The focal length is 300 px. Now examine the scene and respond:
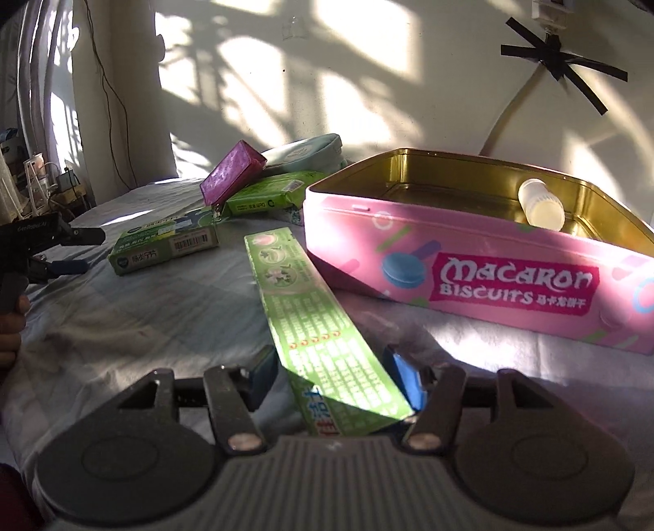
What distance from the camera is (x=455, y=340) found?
17.7cm

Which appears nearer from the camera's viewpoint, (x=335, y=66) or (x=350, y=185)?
(x=350, y=185)

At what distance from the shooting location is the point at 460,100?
386 mm

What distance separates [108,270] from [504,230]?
1.272 ft

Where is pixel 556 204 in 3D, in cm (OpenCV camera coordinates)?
(25.3, -8.9, 27.3)

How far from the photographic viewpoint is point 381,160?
1.195ft

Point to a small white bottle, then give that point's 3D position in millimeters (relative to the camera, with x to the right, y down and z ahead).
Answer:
(542, 204), at (237, -88, 281)

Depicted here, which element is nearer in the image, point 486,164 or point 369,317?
point 369,317

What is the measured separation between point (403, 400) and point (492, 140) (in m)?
0.456

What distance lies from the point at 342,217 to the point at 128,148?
0.893m

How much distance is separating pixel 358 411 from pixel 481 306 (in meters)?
0.118

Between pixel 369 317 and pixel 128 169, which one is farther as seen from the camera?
pixel 128 169

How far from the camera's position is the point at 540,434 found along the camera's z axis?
50mm

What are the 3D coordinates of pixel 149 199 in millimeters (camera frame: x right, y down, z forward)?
(-395, -178, 546)

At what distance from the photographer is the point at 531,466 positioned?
4.2cm

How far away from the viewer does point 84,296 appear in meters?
0.245

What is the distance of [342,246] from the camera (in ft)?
0.684

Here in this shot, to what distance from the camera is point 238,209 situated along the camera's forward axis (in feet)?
1.178

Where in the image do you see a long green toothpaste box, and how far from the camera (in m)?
(315, 319), 0.159 m
